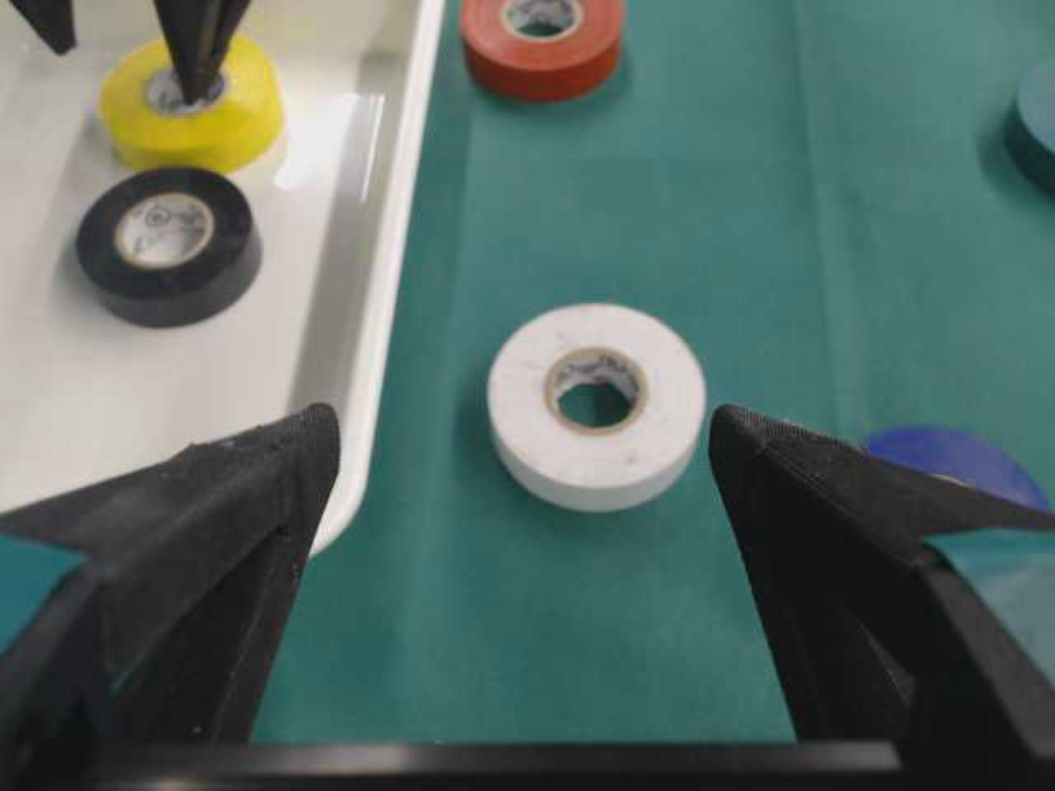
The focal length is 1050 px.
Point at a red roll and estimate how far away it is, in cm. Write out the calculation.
Position in the image: (533, 50)
Endpoints: (465, 51), (618, 51)
Size in pixels = 618 - 465 = 153 px
Physical size ≈ 6.9 cm
Distance from the camera = focal length * physical size / size in pixels = 1050 * 6.9 / 153 = 47.4 cm
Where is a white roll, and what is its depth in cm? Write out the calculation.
Position in the image: (584, 468)
Endpoints: (490, 408), (704, 408)
Size in pixels = 704 - 490 = 214 px
Physical size ≈ 7.5 cm
Distance from the camera = focal length * physical size / size in pixels = 1050 * 7.5 / 214 = 36.8 cm
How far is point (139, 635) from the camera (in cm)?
9.7
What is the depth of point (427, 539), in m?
0.36
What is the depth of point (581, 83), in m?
0.47
